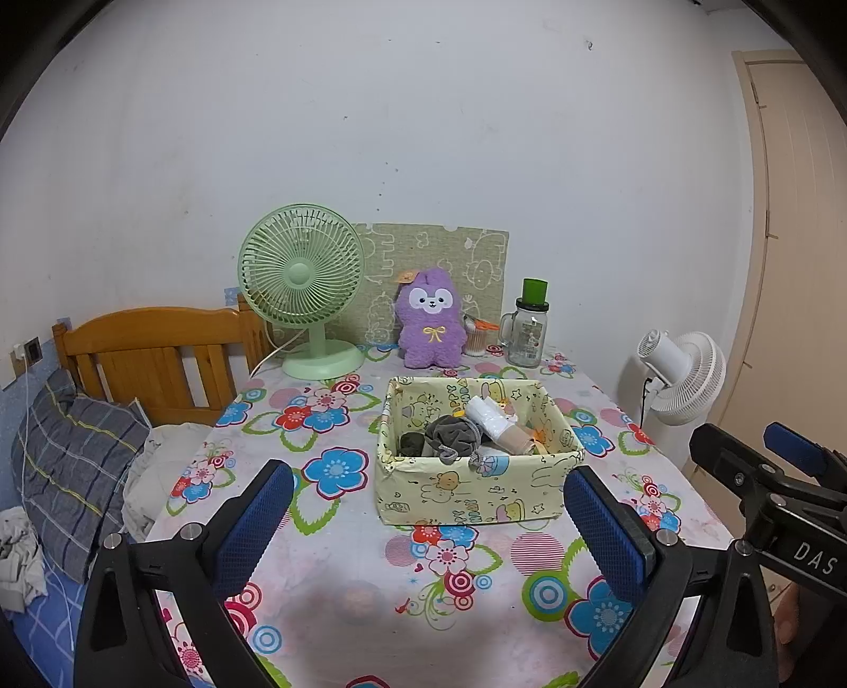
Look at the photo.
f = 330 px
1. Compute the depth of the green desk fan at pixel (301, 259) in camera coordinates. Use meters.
0.461
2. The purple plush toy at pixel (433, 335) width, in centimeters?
12.2
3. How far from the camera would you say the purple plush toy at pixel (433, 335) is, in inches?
25.1
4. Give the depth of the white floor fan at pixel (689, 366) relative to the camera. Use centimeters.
67.4
